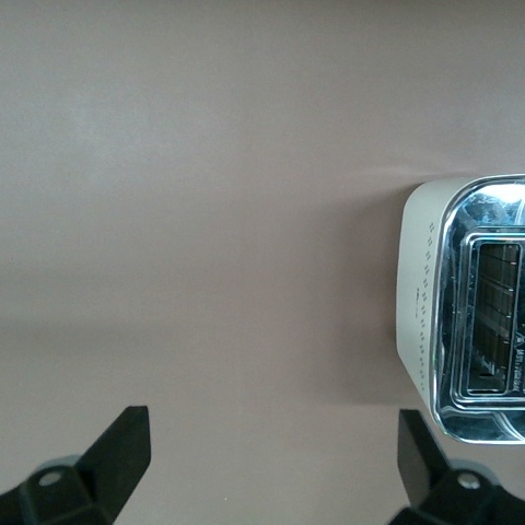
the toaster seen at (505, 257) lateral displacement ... right by 19.0 centimeters
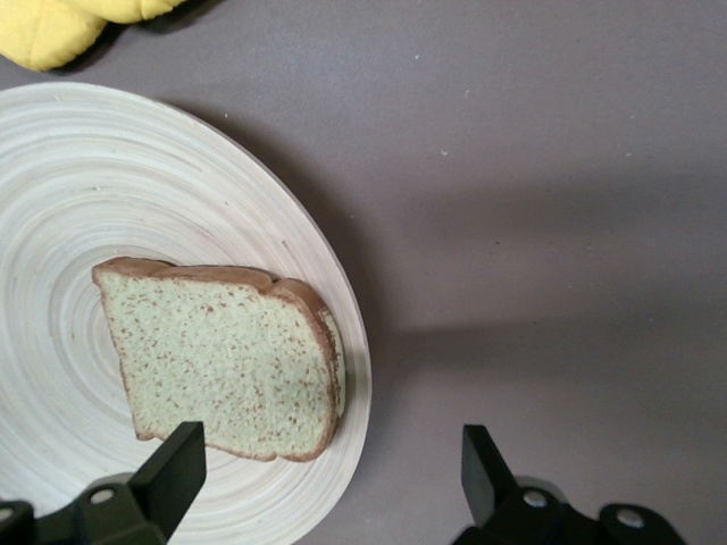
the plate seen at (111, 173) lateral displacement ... left by 12.1 centimeters
